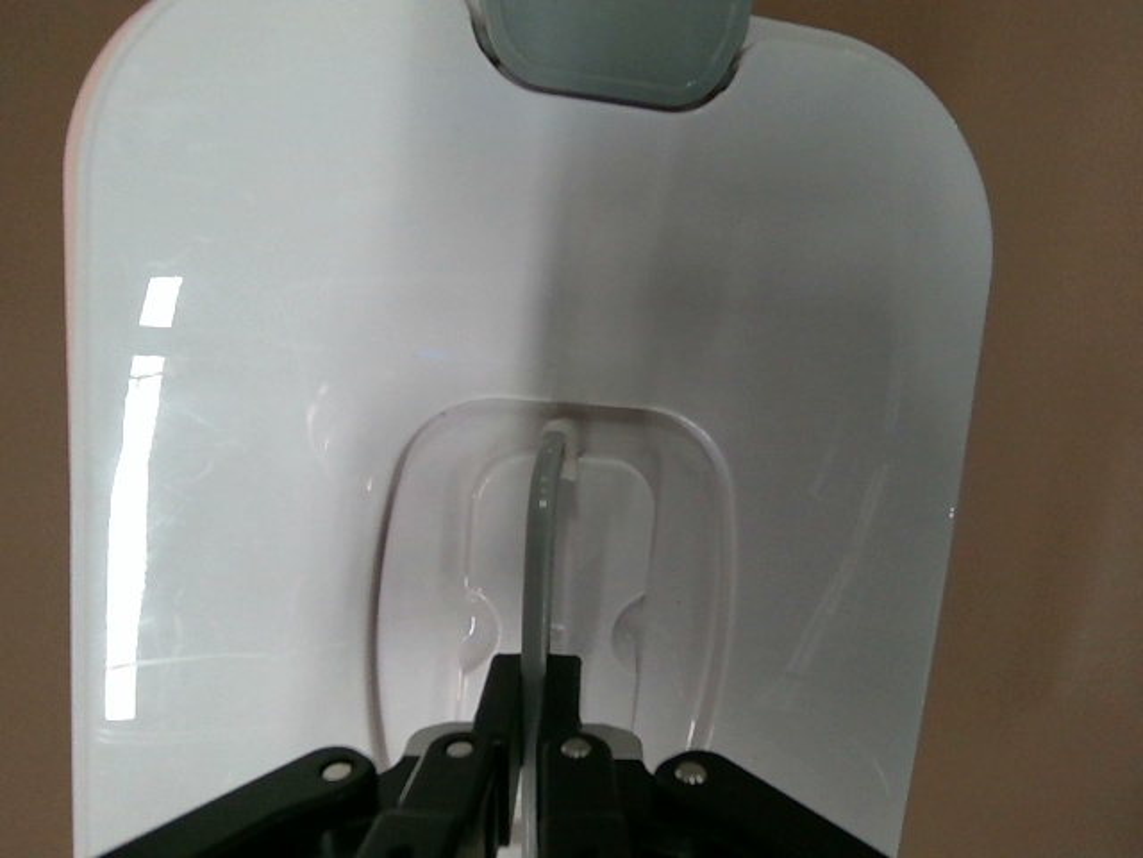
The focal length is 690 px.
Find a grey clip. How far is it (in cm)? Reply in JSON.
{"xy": [608, 45], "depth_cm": 17.9}
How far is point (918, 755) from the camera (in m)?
0.385
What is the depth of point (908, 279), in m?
0.210
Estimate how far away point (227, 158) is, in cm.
16.9
